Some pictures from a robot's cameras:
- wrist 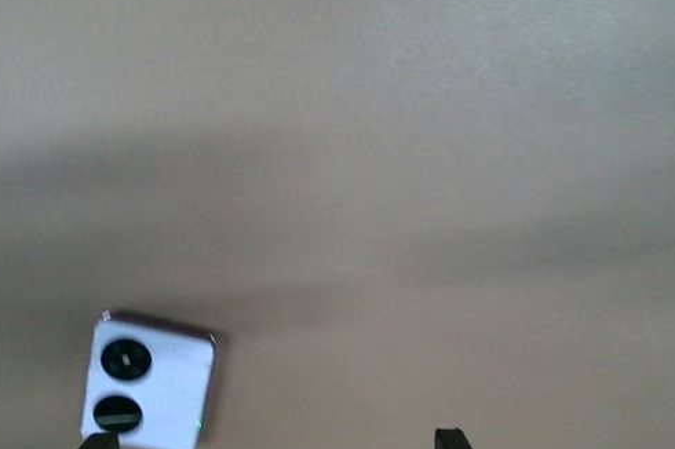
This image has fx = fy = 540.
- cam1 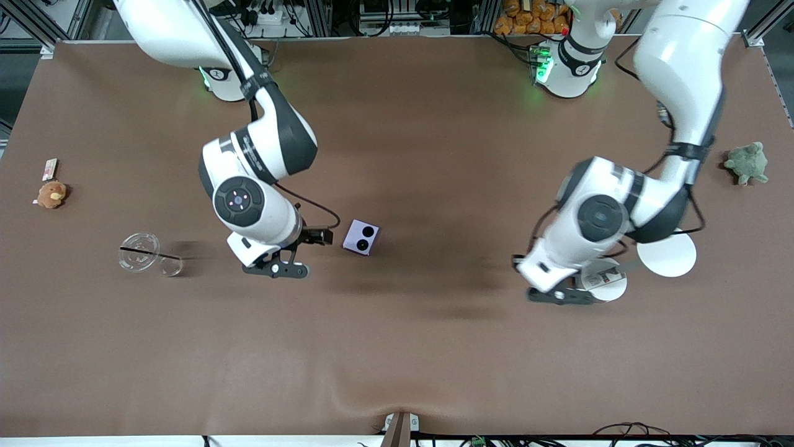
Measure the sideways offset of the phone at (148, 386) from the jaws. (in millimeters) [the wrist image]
91 millimetres left

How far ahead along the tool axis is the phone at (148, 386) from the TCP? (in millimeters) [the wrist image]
164 millimetres

